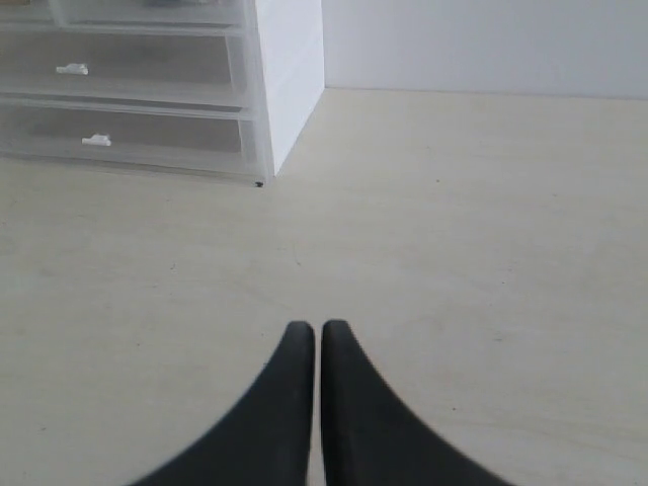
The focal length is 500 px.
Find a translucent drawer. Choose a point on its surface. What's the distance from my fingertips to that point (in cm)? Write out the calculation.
Where the fingertips would meet: at (320, 353), depth ≈ 12.0 cm
Translucent drawer: at (187, 70), depth ≈ 45.7 cm
Ahead = object depth − fingertip depth = 45.7 − 12.0 = 33.7 cm
Right of the fingertips ≈ -12.2 cm
Down from the fingertips ≈ -17.0 cm
Straight-line distance = √(ahead² + right² + down²) = √(33.7² + (-12.2)² + (-17.0)²) = 39.7 cm
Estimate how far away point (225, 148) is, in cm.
50.2
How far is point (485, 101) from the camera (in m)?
0.647
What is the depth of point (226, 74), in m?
0.450
